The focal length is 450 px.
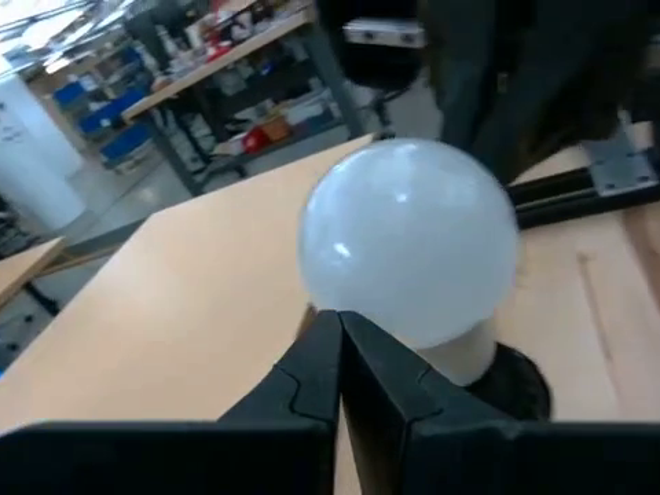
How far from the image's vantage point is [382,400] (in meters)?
0.07

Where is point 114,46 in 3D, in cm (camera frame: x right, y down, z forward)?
(-262.2, -245.3, 523.5)

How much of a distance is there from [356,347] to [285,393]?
0.02 m

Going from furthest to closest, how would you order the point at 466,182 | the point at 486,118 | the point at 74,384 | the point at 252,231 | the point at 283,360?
the point at 252,231 > the point at 74,384 > the point at 486,118 > the point at 466,182 > the point at 283,360

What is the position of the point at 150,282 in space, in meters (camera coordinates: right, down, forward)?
(-0.370, 0.072, 0.892)

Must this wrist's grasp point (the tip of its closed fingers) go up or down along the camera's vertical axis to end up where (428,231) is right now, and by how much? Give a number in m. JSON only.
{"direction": "up", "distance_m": 0.024}

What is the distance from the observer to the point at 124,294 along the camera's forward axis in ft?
2.95

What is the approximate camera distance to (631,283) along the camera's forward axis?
0.41 m

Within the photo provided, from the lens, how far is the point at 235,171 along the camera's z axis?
2.99 metres

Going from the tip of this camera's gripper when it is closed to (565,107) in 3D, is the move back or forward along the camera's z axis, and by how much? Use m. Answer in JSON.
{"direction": "forward", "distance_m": 0.050}

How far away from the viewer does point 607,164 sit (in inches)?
20.35

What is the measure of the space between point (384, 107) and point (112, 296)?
2189mm

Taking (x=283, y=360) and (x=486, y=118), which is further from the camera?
(x=486, y=118)

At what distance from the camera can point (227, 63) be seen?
6.956 feet

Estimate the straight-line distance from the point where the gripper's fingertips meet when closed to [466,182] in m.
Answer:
0.06

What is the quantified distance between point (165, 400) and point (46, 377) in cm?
35.9

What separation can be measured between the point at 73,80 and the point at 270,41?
14.494 ft

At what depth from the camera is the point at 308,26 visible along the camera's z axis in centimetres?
203.6

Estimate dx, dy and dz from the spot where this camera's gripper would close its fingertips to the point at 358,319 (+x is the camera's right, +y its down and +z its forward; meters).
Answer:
(0.004, -0.004, -0.011)

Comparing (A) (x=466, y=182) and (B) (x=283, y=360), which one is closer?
(B) (x=283, y=360)

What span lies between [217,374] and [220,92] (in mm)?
2681

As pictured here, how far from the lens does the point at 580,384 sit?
0.36 metres

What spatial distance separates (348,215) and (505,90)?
0.234 ft

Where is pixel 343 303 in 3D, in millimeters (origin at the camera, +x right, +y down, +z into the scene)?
(3, 16, 127)

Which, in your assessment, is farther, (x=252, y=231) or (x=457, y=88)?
(x=252, y=231)

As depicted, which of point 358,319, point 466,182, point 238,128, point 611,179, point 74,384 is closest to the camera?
point 358,319

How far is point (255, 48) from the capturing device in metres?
2.05
